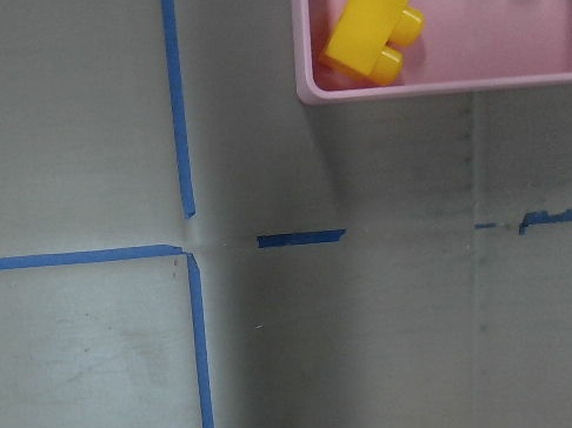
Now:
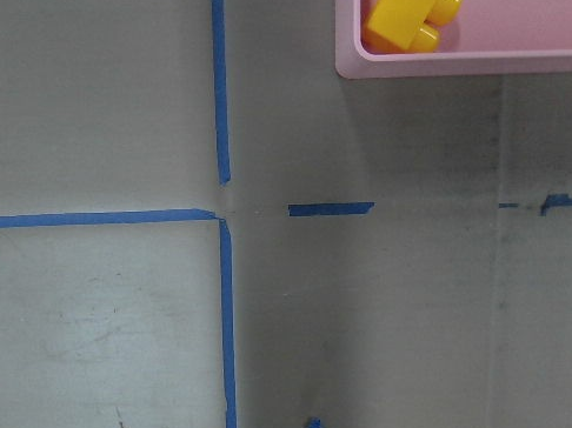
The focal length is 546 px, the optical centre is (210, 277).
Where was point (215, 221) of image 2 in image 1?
[183, 256]
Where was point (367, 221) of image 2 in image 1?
[340, 249]
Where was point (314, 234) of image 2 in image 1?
[285, 265]
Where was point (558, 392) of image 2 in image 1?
[543, 412]
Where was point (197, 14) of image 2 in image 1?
[150, 44]
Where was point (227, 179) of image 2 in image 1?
[192, 213]
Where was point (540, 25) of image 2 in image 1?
[512, 37]
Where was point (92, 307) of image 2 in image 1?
[62, 348]
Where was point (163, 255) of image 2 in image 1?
[131, 293]
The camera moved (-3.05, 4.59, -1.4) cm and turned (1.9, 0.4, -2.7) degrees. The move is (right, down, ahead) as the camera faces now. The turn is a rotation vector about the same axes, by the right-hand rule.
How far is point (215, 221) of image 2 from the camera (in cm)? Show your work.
Match in image 1: (183, 256)
Lens distortion: small
With the camera's turn undone = (183, 256) rotated by (-1.9, -0.4, 2.7) degrees = (180, 273)
Parallax in y = 273 − 221 = 52 px
Pixels from centre = 273 − 277 = -4 px
Depth = (focal length × move down − pixels from centre × move ahead) ÷ parallax = (546 × 4.59 − (-4) × (-1.4)) ÷ 52 = (2506.14 − 5.6) ÷ 52 = 2500.54 ÷ 52 = 48.1 cm
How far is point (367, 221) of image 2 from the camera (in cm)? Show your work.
Match in image 1: (340, 249)
Lens distortion: small
With the camera's turn undone = (340, 249) rotated by (-1.9, -0.4, 2.7) degrees = (337, 273)
Parallax in y = 273 − 221 = 52 px
Pixels from centre = 273 − 277 = -4 px
Depth = (focal length × move down − pixels from centre × move ahead) ÷ parallax = (546 × 4.59 − (-4) × (-1.4)) ÷ 52 = (2506.14 − 5.6) ÷ 52 = 2500.54 ÷ 52 = 48.1 cm
